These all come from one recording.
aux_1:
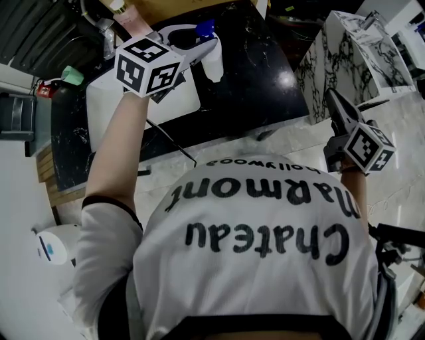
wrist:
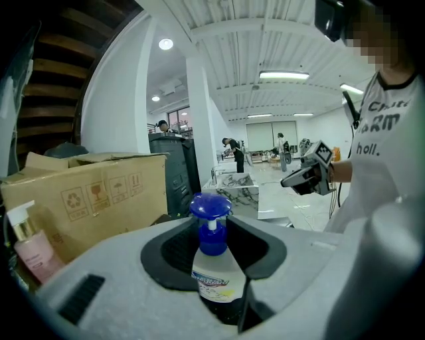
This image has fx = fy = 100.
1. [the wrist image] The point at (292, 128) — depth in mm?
around 4076 mm
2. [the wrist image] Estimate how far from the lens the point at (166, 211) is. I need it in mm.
around 442 mm
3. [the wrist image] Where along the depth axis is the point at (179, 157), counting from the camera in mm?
around 1098 mm
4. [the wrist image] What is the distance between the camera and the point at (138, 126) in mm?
around 509 mm
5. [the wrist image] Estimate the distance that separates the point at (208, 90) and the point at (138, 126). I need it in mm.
around 2532 mm
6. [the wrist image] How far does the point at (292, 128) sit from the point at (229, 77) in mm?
around 4146 mm
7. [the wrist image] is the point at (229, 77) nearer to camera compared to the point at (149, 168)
no
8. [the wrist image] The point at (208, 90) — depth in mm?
around 2263 mm
